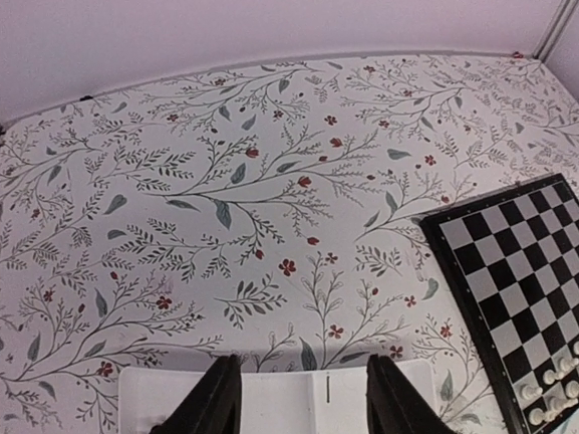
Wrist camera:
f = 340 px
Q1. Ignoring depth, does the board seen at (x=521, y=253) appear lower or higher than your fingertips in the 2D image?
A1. higher

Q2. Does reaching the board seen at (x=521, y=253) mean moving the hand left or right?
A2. right

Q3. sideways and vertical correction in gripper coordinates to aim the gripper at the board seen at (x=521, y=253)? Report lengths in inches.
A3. 10.1 to the right, then 4.7 down

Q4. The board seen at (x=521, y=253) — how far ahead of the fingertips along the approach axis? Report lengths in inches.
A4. 8.7

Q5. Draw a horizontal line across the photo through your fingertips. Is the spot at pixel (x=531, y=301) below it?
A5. no

